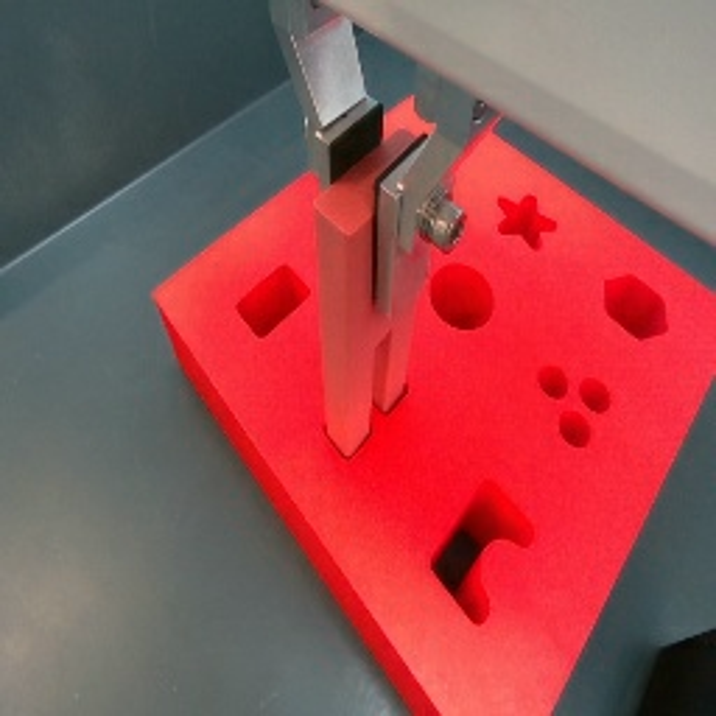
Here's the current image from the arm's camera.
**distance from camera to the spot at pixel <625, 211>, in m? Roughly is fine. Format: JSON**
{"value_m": 0.35}

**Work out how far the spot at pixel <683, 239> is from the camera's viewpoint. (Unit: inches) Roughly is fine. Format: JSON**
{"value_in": 13}

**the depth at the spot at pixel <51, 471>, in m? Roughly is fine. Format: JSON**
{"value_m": 0.24}

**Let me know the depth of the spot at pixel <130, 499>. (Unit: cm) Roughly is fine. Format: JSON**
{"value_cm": 23}

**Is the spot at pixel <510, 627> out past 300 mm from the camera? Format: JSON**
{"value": false}

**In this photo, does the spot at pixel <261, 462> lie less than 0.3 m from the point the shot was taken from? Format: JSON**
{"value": true}

